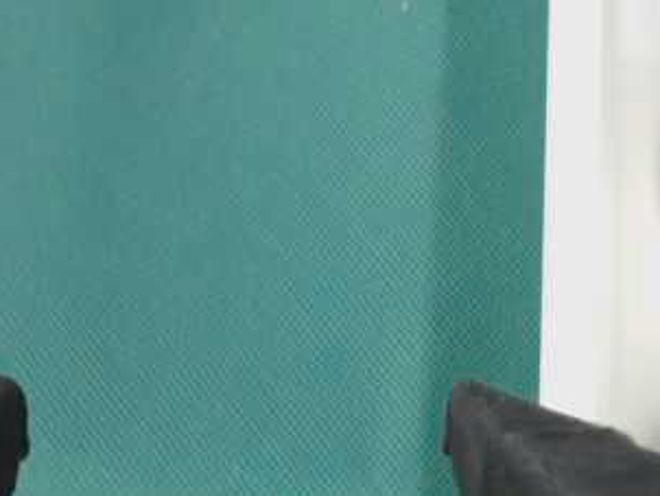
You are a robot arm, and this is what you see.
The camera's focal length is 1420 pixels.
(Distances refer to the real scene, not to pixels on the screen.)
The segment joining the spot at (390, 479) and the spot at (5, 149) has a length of 10.4 cm.
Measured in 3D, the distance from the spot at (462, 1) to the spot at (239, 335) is 9.4 cm.
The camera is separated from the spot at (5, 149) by 29.3 cm.
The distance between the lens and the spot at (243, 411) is 28.4 cm.
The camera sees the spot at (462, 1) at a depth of 32.4 cm.
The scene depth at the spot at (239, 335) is 28.9 cm.
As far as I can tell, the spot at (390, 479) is 28.5 cm from the camera.
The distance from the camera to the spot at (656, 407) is 29.8 cm.
